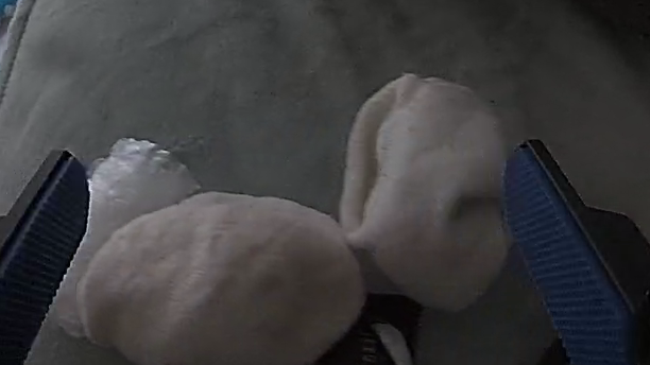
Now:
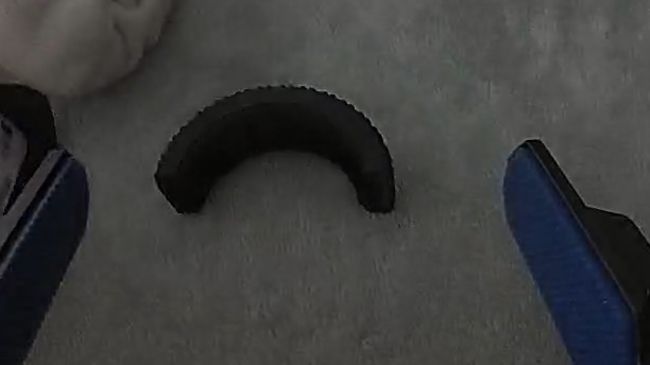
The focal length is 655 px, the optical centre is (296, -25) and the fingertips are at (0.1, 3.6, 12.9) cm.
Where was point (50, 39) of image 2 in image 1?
[465, 275]
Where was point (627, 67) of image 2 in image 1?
out of view
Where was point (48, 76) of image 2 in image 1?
[449, 299]
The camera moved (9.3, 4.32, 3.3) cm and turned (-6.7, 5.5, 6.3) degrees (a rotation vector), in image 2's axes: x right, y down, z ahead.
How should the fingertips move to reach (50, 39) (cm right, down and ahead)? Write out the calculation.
In image 1: (465, 275)
Lens distortion: too large to triangulate
Depth by eye ≈ 13.9 cm
Right of the camera ≈ -5.5 cm
Down from the camera ≈ 1.4 cm
Offset = (right, down, depth) - fingertips = (-5.5, 1.4, 13.9) - (0.1, 3.6, 12.9) = (-5.6, -2.2, 1.0) cm
Between the fingers? no
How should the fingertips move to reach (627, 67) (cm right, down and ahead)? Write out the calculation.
In image 1: out of view, so can't triangulate
Depth by eye ≈ 15.0 cm
Right of the camera ≈ 8.4 cm
Down from the camera ≈ 2.3 cm
Offset = (right, down, depth) - fingertips = (8.4, 2.3, 15.0) - (0.1, 3.6, 12.9) = (8.3, -1.3, 2.1) cm
Between the fingers? no
